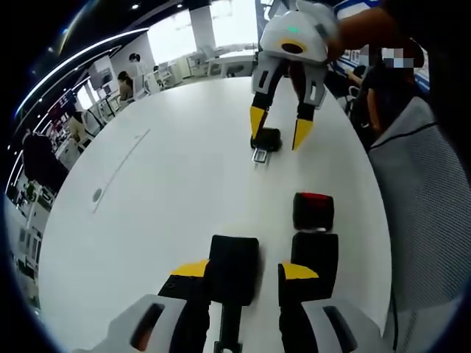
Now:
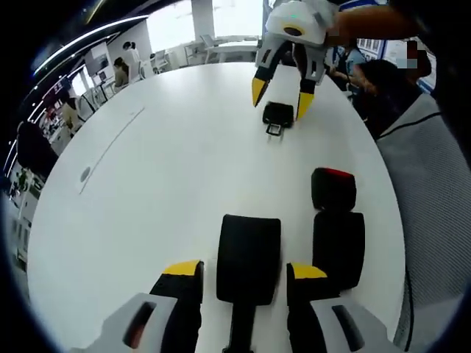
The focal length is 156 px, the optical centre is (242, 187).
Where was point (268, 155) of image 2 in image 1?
[257, 179]
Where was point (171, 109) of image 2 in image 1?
[174, 133]
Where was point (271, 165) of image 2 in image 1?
[259, 189]
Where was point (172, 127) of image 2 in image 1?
[175, 152]
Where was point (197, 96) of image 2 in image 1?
[198, 119]
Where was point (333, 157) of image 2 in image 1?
[319, 177]
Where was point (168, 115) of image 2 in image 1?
[172, 138]
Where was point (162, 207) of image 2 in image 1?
[168, 226]
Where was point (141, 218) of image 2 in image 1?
[151, 234]
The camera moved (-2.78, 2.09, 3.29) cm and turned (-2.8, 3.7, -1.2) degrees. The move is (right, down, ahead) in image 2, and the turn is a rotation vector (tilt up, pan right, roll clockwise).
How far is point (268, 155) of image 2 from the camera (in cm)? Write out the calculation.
Match in image 1: (257, 179)
Lens distortion: small
Corrected for the turn = (257, 179) rotated by (2.8, -3.7, 1.2) degrees = (247, 172)
Shift in x = 247 − 268 = -21 px
Pixels from centre = 247 − 242 = 5 px
Depth = (focal length × move right − pixels from centre × move ahead) ÷ shift = (156 × (-2.78) − 5 × 3.29) ÷ (-21) = (-433.68 − 16.45) ÷ (-21) = -450.13 ÷ (-21) = 21.4 cm
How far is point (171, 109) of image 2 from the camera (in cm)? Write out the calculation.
Match in image 1: (174, 133)
Lens distortion: too large to triangulate
Estimated depth ≈ 30.0 cm
